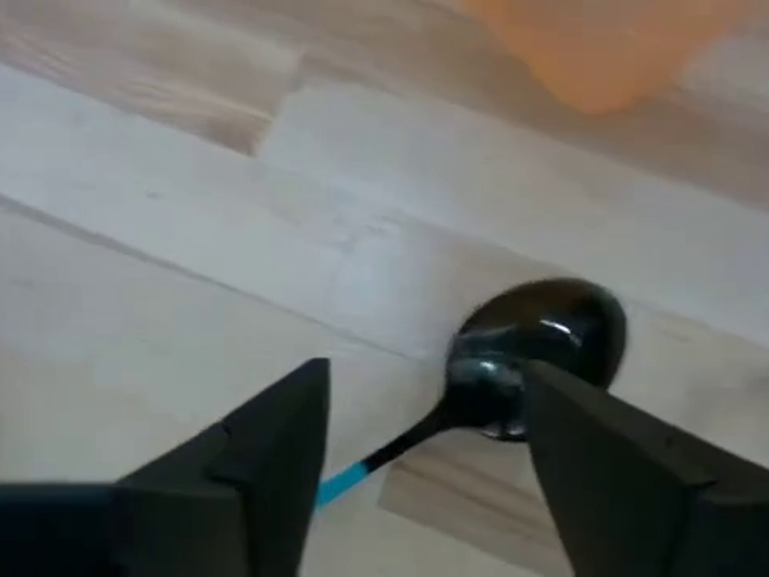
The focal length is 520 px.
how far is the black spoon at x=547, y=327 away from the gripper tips Something like 5.9 centimeters.
